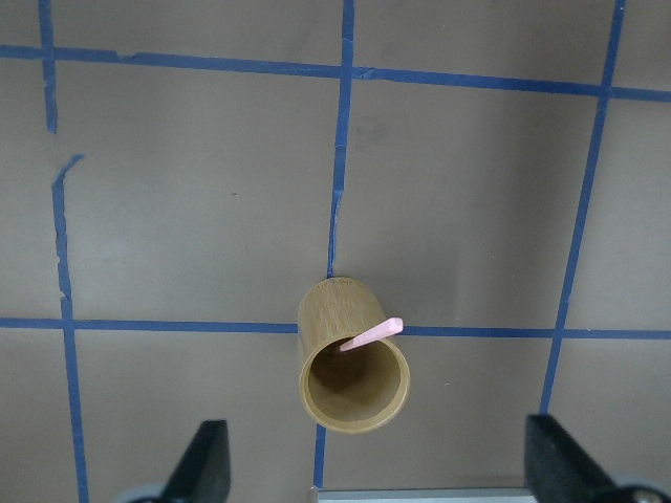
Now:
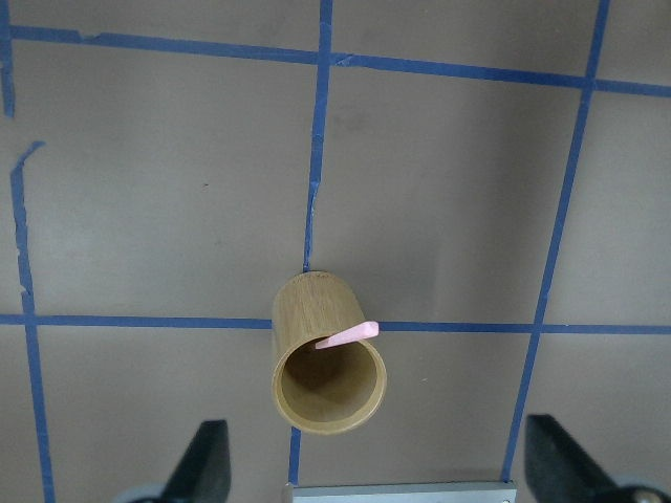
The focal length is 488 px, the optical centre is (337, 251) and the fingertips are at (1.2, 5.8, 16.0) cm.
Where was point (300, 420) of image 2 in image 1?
[326, 419]
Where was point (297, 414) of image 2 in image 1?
[323, 413]
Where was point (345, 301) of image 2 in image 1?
[368, 304]
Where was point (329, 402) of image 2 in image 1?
[354, 403]
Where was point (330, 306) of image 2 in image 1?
[354, 309]
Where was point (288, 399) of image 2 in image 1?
[315, 399]
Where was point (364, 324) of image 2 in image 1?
[388, 321]
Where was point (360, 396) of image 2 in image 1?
[384, 396]
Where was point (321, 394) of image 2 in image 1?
[346, 395]
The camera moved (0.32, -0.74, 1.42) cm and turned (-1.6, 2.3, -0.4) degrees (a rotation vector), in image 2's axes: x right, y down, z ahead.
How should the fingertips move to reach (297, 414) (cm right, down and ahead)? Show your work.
In image 1: (323, 413)
Lens distortion: small
Without the rotation = (323, 413) rotated by (1.6, -2.3, 0.4) degrees = (302, 398)
Disparity in y = 398 − 414 = -16 px
Pixels from centre = 398 − 251 = 147 px
Depth = (focal length × move down − pixels from centre × move ahead) / disparity = (488 × (-0.74) − 147 × 1.42) / (-16) = (-361.12 − 208.74) / (-16) = -569.86 / (-16) = 35.6 cm
Right of the camera = (x − centre x) × depth / focal length = (297 − 337) × 35.6 / 488 = -2.9 cm
Down from the camera = (y − centre y) × depth / focal length = (414 − 251) × 35.6 / 488 = 11.9 cm
Offset = (right, down, depth) − fingertips = (-2.9, 11.9, 35.6) − (1.2, 5.8, 16.0) = (-4.1, 6.1, 19.6) cm
Between the fingers? no
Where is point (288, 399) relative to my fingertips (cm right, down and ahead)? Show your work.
In image 1: (315, 399)
Lens distortion: small
Without the rotation = (315, 399) rotated by (1.6, -2.3, 0.4) degrees = (295, 384)
Disparity in y = 384 − 399 = -15 px
Pixels from centre = 384 − 251 = 133 px
Depth = (focal length × move down − pixels from centre × move ahead) / disparity = (488 × (-0.74) − 133 × 1.42) / (-15) = (-361.12 − 188.86) / (-15) = -549.98 / (-15) = 36.7 cm
Right of the camera = (x − centre x) × depth / focal length = (288 − 337) × 36.7 / 488 = -3.7 cm
Down from the camera = (y − centre y) × depth / focal length = (399 − 251) × 36.7 / 488 = 11.1 cm
Offset = (right, down, depth) − fingertips = (-3.7, 11.1, 36.7) − (1.2, 5.8, 16.0) = (-4.9, 5.3, 20.7) cm
Between the fingers? no
